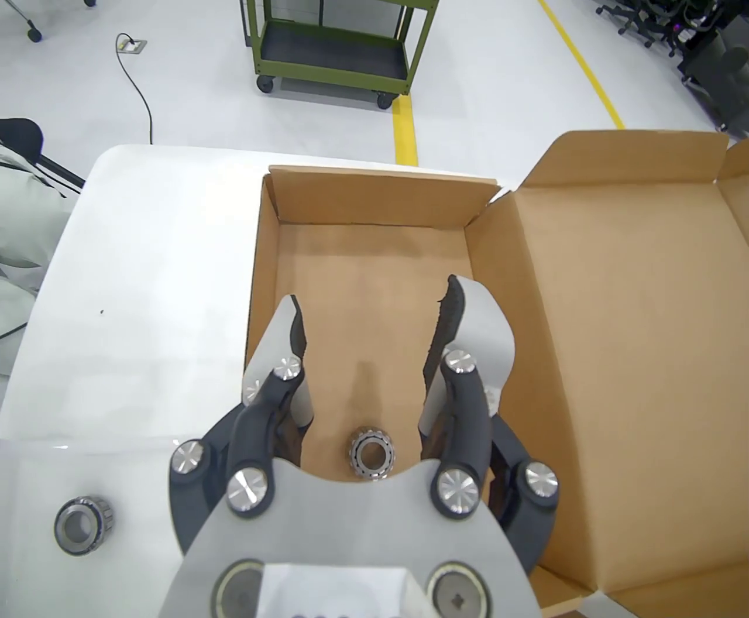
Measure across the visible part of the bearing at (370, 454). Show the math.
Physical span ≈ 3.4 cm
Opposite edges: (349, 454), (394, 454)
Apparent span = 394 − 349 = 45 px
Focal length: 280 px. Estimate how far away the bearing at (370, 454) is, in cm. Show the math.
Depth = focal length × physical span / apparent span = 280 × 3.4 / 45 = 21.2 cm
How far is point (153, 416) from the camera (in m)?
0.216
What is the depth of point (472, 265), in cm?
28.7
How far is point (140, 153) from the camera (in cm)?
30.0
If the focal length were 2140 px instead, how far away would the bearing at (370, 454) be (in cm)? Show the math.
Depth = focal length × physical span / apparent span = 2140 × 3.4 / 45 = 161.7 cm
